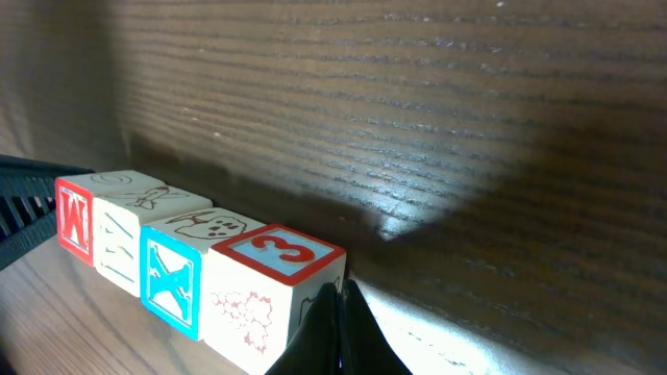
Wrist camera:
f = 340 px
In this photo, does the spot at pixel x=122, y=350 lie less than 9 cm from the point the shot was taken from?
Answer: no
From the spot at pixel x=315, y=311, how far is the spot at pixel x=277, y=226 in centimetres? Just the number.
Answer: 4.6
Based on this photo, what's the distance between the spot at pixel x=193, y=244 and the spot at pixel x=620, y=275 in centimetres? Just the number.
Answer: 10.6
how far apart the spot at pixel x=122, y=350 and the spot at pixel x=419, y=236
Answer in centimetres. Just the number.
Answer: 19.0
Seen from the camera, which is farther off, the spot at pixel x=419, y=236 or the spot at pixel x=277, y=226?
Answer: spot at pixel x=277, y=226
Quick one: depth of the spot at pixel x=105, y=93 in centimetres? Just the number.
Answer: 16.2
camera to the spot at pixel x=315, y=311 distance pls
Answer in centimetres. Just the number.
Answer: 7.4
